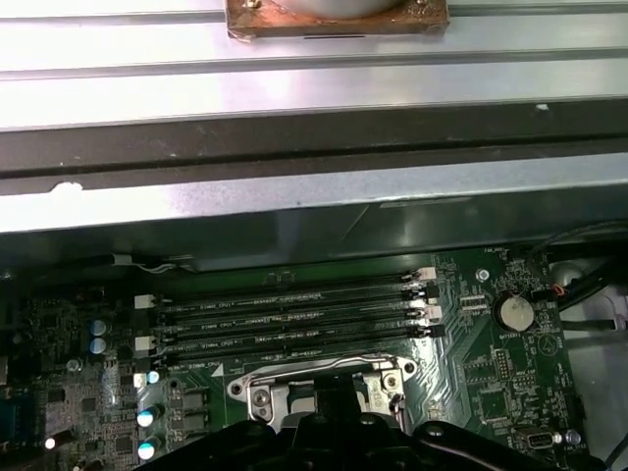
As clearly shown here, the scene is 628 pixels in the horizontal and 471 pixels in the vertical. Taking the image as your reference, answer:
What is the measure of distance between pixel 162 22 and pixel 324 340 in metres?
0.236

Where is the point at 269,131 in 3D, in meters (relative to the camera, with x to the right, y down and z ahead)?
(-0.008, -0.020, 0.073)

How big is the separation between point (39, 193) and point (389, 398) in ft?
0.614

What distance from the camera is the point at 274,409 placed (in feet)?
0.649

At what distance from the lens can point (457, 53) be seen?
0.912 feet

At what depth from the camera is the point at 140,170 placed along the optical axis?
7.1cm

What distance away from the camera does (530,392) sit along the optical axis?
21.8cm

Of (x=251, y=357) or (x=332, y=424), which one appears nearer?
(x=332, y=424)

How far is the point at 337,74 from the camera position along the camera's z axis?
267 mm

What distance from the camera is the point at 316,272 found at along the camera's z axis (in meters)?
0.219

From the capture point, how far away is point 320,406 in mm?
126

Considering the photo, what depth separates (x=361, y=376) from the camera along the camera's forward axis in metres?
0.207

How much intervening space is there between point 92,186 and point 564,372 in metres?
0.255

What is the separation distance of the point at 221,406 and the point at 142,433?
0.134 feet

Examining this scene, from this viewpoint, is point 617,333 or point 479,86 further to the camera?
point 479,86

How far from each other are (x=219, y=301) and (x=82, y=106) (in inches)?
6.18

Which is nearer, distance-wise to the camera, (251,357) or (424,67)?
(251,357)

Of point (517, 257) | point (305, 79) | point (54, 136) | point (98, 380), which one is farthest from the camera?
point (305, 79)

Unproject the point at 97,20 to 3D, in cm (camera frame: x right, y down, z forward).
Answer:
(-14.4, -14.8, 25.9)

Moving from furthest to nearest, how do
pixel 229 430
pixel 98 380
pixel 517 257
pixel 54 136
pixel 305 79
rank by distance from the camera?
pixel 305 79
pixel 517 257
pixel 98 380
pixel 229 430
pixel 54 136

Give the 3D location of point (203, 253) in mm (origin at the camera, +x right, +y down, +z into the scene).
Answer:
(-49, 6, 177)

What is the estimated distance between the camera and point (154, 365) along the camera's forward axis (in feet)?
0.623

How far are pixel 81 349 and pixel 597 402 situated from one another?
0.977 ft
